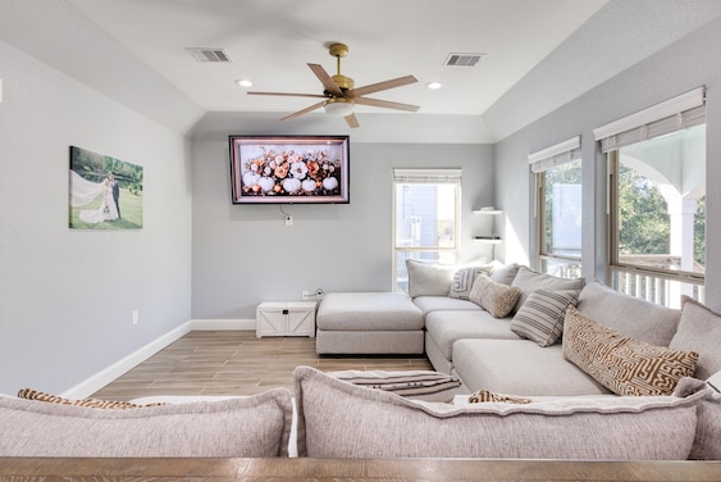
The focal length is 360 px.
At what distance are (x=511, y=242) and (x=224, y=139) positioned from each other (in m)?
3.79

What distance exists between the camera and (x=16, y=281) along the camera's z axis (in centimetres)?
221

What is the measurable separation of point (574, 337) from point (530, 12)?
1.99 metres

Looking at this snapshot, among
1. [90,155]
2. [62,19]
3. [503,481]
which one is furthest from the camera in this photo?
[90,155]

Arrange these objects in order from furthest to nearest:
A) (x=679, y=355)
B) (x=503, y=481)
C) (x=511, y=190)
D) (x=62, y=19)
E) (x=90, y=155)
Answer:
1. (x=511, y=190)
2. (x=90, y=155)
3. (x=62, y=19)
4. (x=679, y=355)
5. (x=503, y=481)

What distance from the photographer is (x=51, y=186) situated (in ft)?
8.00

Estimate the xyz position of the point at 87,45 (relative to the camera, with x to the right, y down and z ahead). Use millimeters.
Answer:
(-1844, -1325, 2418)

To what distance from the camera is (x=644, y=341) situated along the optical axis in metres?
1.87

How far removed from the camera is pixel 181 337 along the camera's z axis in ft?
14.1

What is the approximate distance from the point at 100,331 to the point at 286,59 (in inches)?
105

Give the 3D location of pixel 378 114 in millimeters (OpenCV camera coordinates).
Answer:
(221, -1531, 4281)

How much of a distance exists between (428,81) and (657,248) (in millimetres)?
2229

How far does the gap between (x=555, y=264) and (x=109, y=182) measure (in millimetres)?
4183

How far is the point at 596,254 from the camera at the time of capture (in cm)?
279

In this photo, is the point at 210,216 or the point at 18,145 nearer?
the point at 18,145

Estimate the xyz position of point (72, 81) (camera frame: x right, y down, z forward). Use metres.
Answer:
(-2.08, -1.16, 2.59)

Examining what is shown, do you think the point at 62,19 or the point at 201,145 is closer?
the point at 62,19

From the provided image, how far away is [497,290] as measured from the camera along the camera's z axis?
10.9 feet

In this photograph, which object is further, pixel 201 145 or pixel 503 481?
pixel 201 145

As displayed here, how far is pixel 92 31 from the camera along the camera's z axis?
236 centimetres

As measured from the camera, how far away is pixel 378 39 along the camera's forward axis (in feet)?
8.19

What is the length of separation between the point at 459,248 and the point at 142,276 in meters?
3.68

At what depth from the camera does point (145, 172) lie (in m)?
3.57
